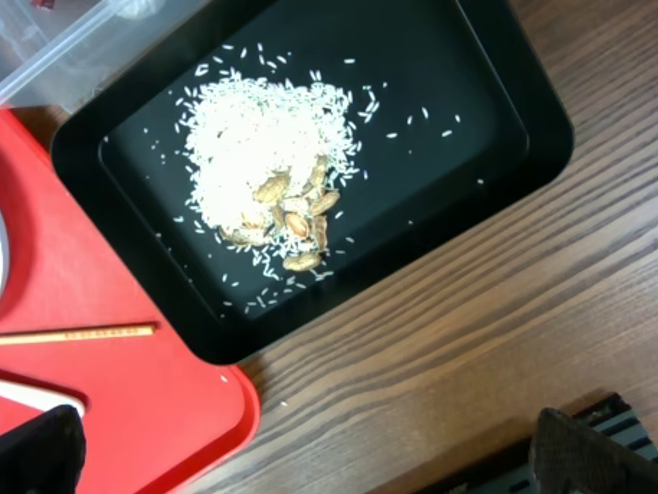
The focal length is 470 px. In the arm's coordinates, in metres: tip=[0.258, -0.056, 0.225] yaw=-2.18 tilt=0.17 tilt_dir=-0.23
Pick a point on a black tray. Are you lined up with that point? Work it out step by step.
Black tray: pixel (441, 48)
Going straight down, the gripper lands at: (330, 218)
Offset right in the picture: about 0.066 m
Offset up in the picture: about 0.107 m
Picture right, in the arm's axes = (cos(yaw), sin(yaw)) = (cos(-2.18), sin(-2.18)) = (-0.572, -0.820)
Picture up, in the arm's axes = (-sin(yaw), cos(yaw)) = (0.820, -0.572)
Move = offset right * picture right + offset up * picture up = 0.066 * (-0.572, -0.820) + 0.107 * (0.820, -0.572) = (0.050, -0.115) m
Goal = tip + move = (0.258, -0.056) + (0.050, -0.115) = (0.308, -0.171) m
Length of the move = sqrt(0.050^2 + (-0.115)^2) = 0.125 m
Lined up (within 0.02 m)? 0.125 >= 0.02, so no
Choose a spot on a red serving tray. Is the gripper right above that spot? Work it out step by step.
Red serving tray: pixel (172, 418)
Going straight down, the gripper lands at: (330, 218)
Offset right in the picture: about -0.127 m
Offset up in the picture: about -0.168 m
Picture right, in the arm's axes = (cos(yaw), sin(yaw)) = (cos(-2.18), sin(-2.18)) = (-0.572, -0.820)
Picture up, in the arm's axes = (-sin(yaw), cos(yaw)) = (0.820, -0.572)
Move = offset right * picture right + offset up * picture up = -0.127 * (-0.572, -0.820) + (-0.168) * (0.820, -0.572) = (-0.065, 0.200) m
Goal = tip + move = (0.258, -0.056) + (-0.065, 0.200) = (0.193, 0.144) m
Length of the move = sqrt((-0.065)^2 + 0.200^2) = 0.210 m
Lined up (within 0.02 m)? 0.210 >= 0.02, so no
